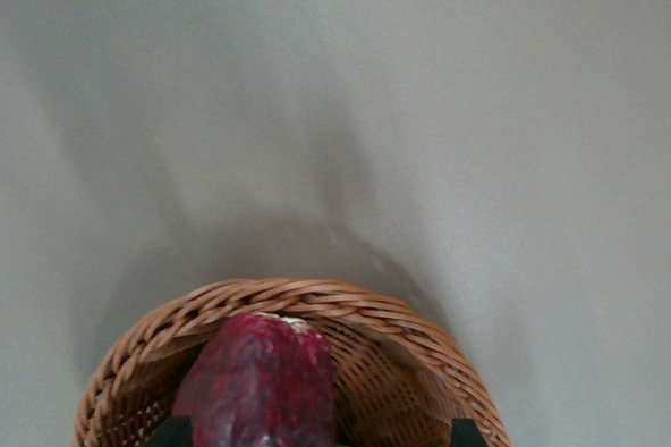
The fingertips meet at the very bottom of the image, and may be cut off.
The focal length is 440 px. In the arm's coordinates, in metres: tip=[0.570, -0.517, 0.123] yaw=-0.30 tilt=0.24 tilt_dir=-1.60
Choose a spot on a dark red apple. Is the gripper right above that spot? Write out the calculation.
Dark red apple: at (261, 408)
Spot straight below the gripper: (321, 369)
Offset right in the image ≈ -0.025 m
Offset up in the image ≈ 0.001 m
Image right, in the arm's axes = (cos(yaw), sin(yaw)) = (cos(-0.30), sin(-0.30)) = (0.955, -0.296)
Image up, in the arm's axes = (-sin(yaw), cos(yaw)) = (0.296, 0.955)
Move = offset right × image right + offset up × image up = -0.025 × (0.955, -0.296) + 0.001 × (0.296, 0.955) = (-0.024, 0.008) m
New position = tip + move = (0.570, -0.517) + (-0.024, 0.008) = (0.546, -0.509) m
Distance to move = √((-0.024)² + 0.008²) = 0.025 m
Lined up (within 0.02 m)? 0.025 ≥ 0.02, so no
